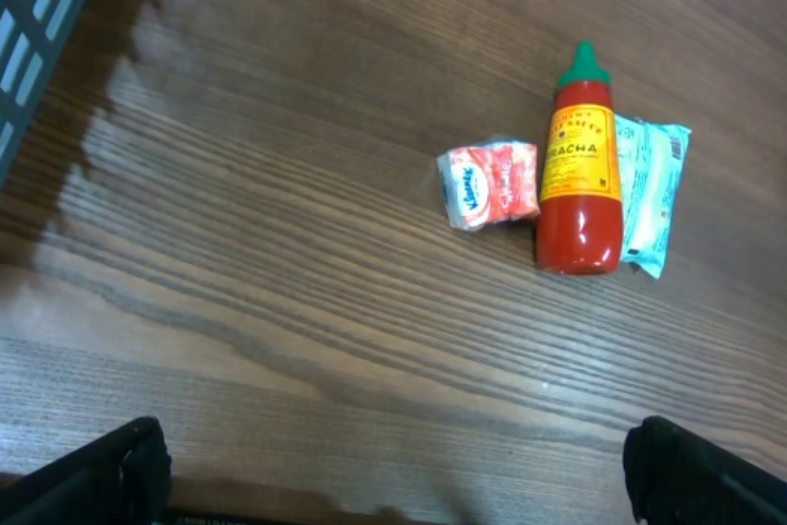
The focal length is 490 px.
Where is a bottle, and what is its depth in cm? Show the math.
Position in the image: (580, 207)
Endpoints: (546, 158), (616, 158)
Apparent size = 616 − 546 = 70 px
Physical size ≈ 4.9 cm
Depth = focal length × physical size / apparent size = 490 × 4.9 / 70 = 34.3 cm
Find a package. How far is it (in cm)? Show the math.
Position in the image: (651, 144)
Endpoints: (630, 262), (653, 124)
Apparent size = √((653 − 630)² + (262 − 124)²) = 140 px
Physical size ≈ 11.0 cm
Depth = focal length × physical size / apparent size = 490 × 11.0 / 140 = 38.5 cm
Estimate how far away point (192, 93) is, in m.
0.31
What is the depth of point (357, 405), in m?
0.34
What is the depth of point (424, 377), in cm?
35.5
